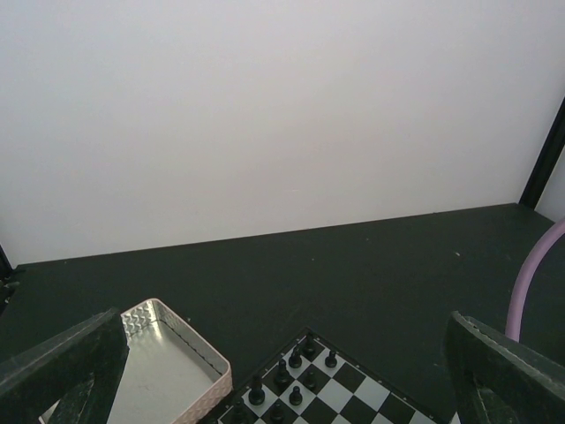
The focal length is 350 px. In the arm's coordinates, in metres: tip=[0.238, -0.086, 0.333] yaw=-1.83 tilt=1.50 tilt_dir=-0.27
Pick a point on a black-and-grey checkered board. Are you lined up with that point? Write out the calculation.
Black-and-grey checkered board: at (346, 395)
Spot straight below the gripper: below the image
Gap right in the image ≈ 0.084 m
Gap up in the image ≈ 0.182 m
Image right, in the arm's axes = (cos(yaw), sin(yaw)) = (cos(-1.83), sin(-1.83)) = (-0.256, -0.967)
Image up, in the arm's axes = (-sin(yaw), cos(yaw)) = (0.967, -0.256)
Move = gap right × image right + gap up × image up = 0.084 × (-0.256, -0.967) + 0.182 × (0.967, -0.256) = (0.154, -0.128) m
New position = tip + move = (0.238, -0.086) + (0.154, -0.128) = (0.392, -0.214) m
Length of the move = √(0.154² + (-0.128)²) = 0.200 m
Lined up (within 0.02 m)? 0.200 ≥ 0.02, so no
